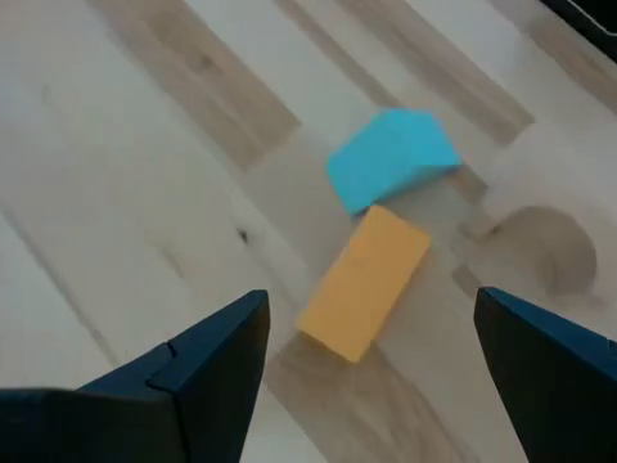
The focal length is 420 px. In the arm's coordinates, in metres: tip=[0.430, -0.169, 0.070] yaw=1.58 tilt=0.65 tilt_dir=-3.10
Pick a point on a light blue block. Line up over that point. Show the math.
Light blue block: at (392, 157)
Going straight down, the gripper lands at: (363, 327)
Error right in the picture ≈ 0.014 m
Error up in the picture ≈ 0.069 m
Picture right, in the arm's axes = (cos(yaw), sin(yaw)) = (cos(1.58), sin(1.58)) = (-0.009, 1.000)
Picture up, in the arm's axes = (-sin(yaw), cos(yaw)) = (-1.000, -0.009)
Move = error right · picture right + error up · picture up = 0.014 · (-0.009, 1.000) + 0.069 · (-1.000, -0.009) = (-0.069, 0.013) m
New position = tip + move = (0.430, -0.169) + (-0.069, 0.013) = (0.361, -0.156) m
Distance to move = √((-0.069)² + 0.013²) = 0.070 m
Already lined up (within 0.02 m)? 0.070 ≥ 0.02, so no
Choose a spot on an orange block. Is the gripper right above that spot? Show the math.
Orange block: at (365, 283)
Going straight down, the gripper lands at: (363, 327)
Error right in the picture ≈ 0.001 m
Error up in the picture ≈ 0.017 m
Picture right, in the arm's axes = (cos(yaw), sin(yaw)) = (cos(1.58), sin(1.58)) = (-0.009, 1.000)
Picture up, in the arm's axes = (-sin(yaw), cos(yaw)) = (-1.000, -0.009)
Move = error right · picture right + error up · picture up = 0.001 · (-0.009, 1.000) + 0.017 · (-1.000, -0.009) = (-0.017, 0.001) m
New position = tip + move = (0.430, -0.169) + (-0.017, 0.001) = (0.413, -0.168) m
Distance to move = √((-0.017)² + 0.001²) = 0.017 m
Lined up (within 0.02 m)? 0.017 < 0.02, so yes
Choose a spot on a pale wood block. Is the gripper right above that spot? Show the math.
Pale wood block: at (540, 245)
Going straight down, the gripper lands at: (363, 327)
Error right in the picture ≈ 0.081 m
Error up in the picture ≈ 0.037 m
Picture right, in the arm's axes = (cos(yaw), sin(yaw)) = (cos(1.58), sin(1.58)) = (-0.009, 1.000)
Picture up, in the arm's axes = (-sin(yaw), cos(yaw)) = (-1.000, -0.009)
Move = error right · picture right + error up · picture up = 0.081 · (-0.009, 1.000) + 0.037 · (-1.000, -0.009) = (-0.038, 0.081) m
New position = tip + move = (0.430, -0.169) + (-0.038, 0.081) = (0.392, -0.088) m
Distance to move = √((-0.038)² + 0.081²) = 0.089 m
Lined up (within 0.02 m)? 0.089 ≥ 0.02, so no
